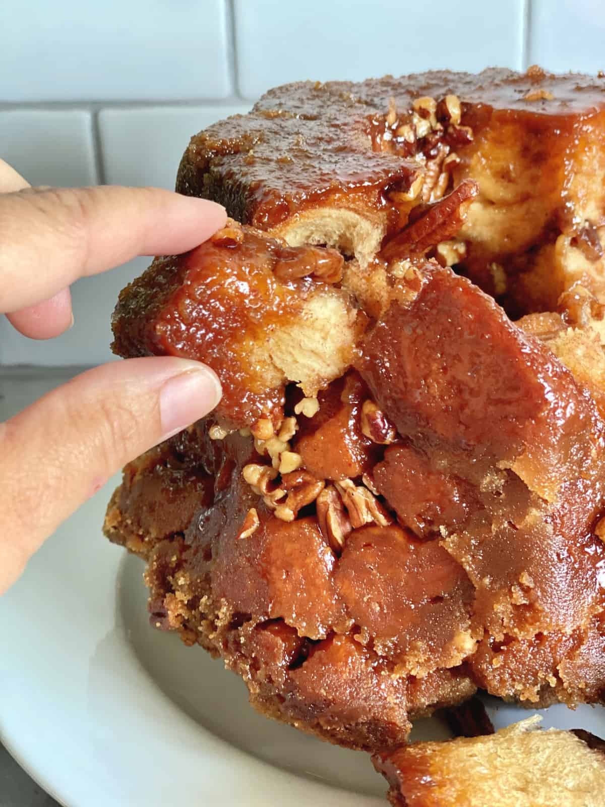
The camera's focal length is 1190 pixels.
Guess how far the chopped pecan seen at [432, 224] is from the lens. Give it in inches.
11.7 inches.
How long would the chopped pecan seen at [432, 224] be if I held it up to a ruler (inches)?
1.1 inches.
